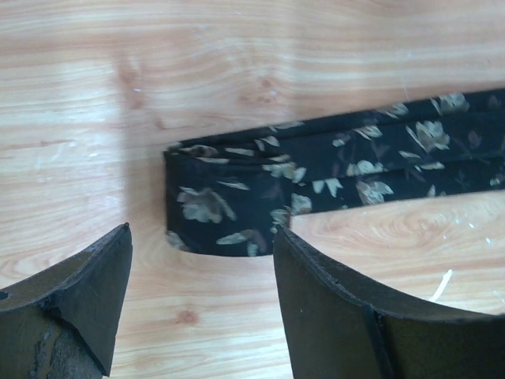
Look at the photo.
- Would the fabric at (444, 145) remain out ahead of the end effector after it moves 7 centimeters forward? Return a boolean.
- True
- right shift needed to reach the fabric at (444, 145)? Return a boolean.
- True
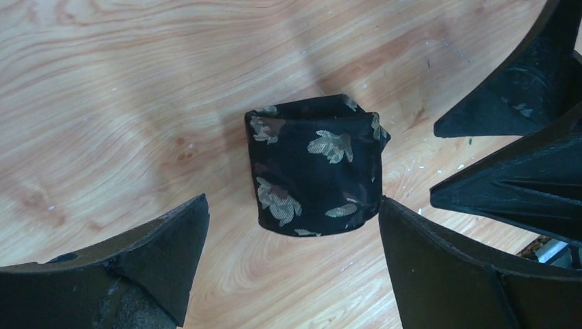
- Would the fabric at (318, 140) remain out ahead of the end effector after it moves 7.8 centimeters forward? Return a boolean.
- False
- right shift needed to reach the fabric at (318, 140)? Return a boolean.
- True
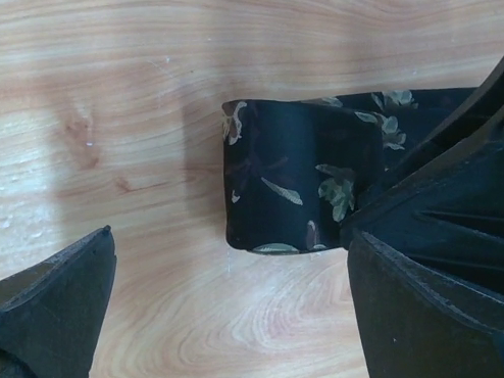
- Would the fabric at (312, 150) remain out ahead of the end effector after it moves 10 centimeters forward? Return a boolean.
- False
- right shift needed to reach the fabric at (312, 150)? Return a boolean.
- True
